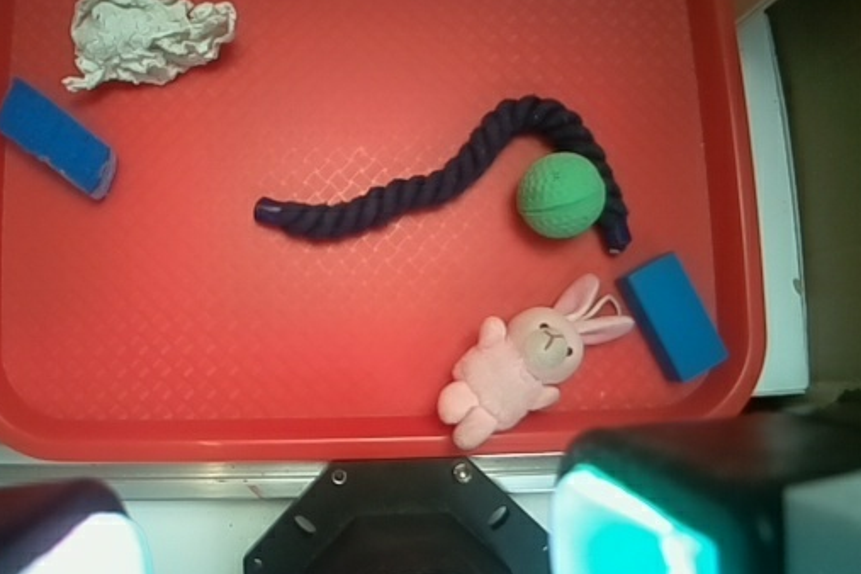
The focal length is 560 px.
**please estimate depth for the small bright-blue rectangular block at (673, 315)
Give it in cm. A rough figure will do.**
About 28 cm.

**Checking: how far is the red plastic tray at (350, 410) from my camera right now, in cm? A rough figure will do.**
About 29 cm.

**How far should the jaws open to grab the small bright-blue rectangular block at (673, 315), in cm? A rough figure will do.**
About 3 cm.

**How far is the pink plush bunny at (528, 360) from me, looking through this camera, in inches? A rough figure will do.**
About 10 in.

